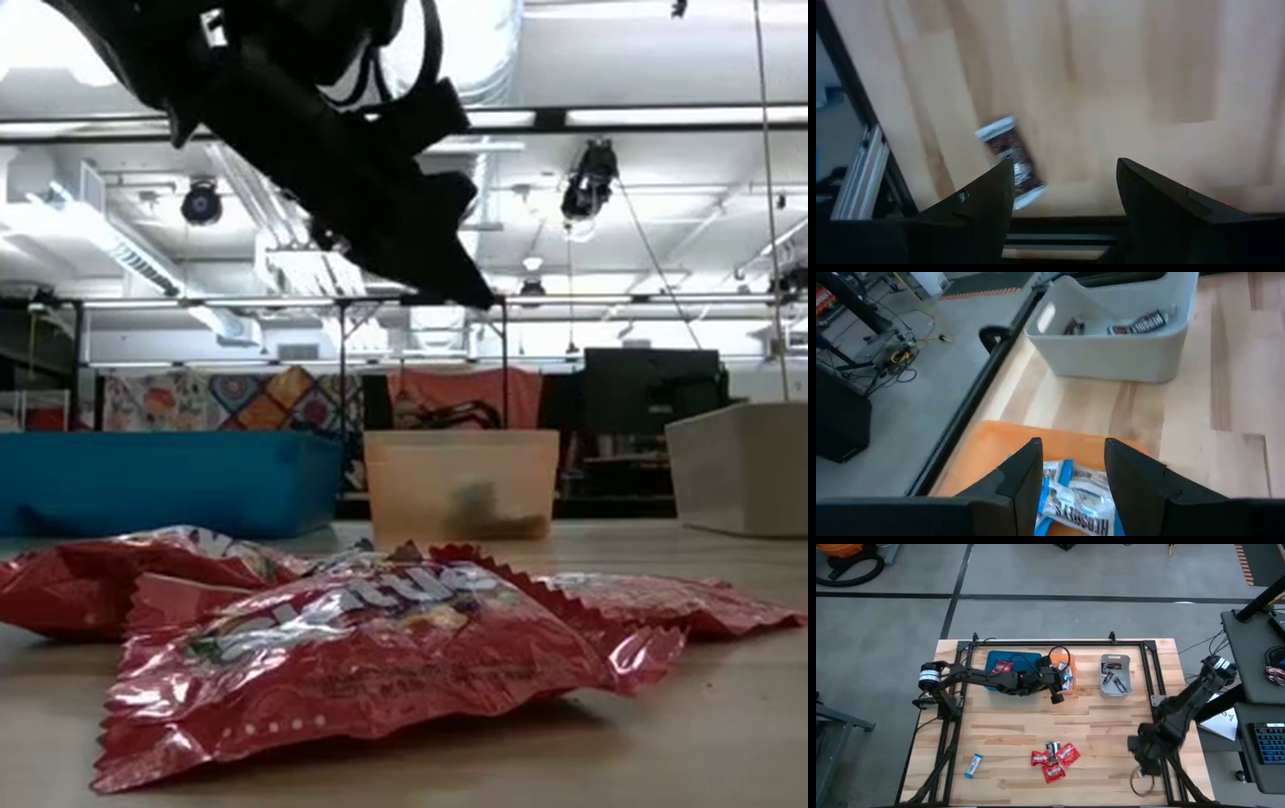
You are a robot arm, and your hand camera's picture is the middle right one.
<question>Are my finger tips less than 50 centimetres off from the orange tray at (992, 448)? Return a boolean.</question>
<answer>true</answer>
<question>What forward distance along the tool axis separates the fingertips from the blue-and-white candy at (1074, 506), in cm? Roughly is fine.</question>
<answer>7 centimetres</answer>
<question>Vertically, in the tool's frame, how far is it from the tool tip's line to the blue-and-white candy at (1074, 506), in cm? Roughly is fine.</question>
<answer>down by 10 centimetres</answer>
